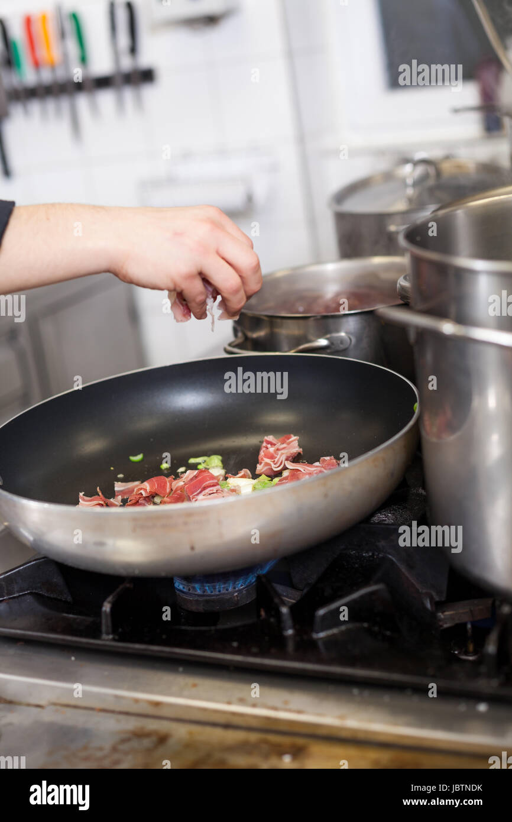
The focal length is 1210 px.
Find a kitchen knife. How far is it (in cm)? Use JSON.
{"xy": [68, 73], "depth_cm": 282.4}
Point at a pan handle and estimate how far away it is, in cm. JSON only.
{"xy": [313, 345], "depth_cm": 137.6}
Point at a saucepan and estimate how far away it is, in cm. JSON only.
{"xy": [328, 312], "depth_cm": 149.6}
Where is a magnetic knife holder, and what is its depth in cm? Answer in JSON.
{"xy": [82, 84], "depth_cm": 282.0}
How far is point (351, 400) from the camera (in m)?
1.362
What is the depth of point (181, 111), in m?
2.748
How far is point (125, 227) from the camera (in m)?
1.237
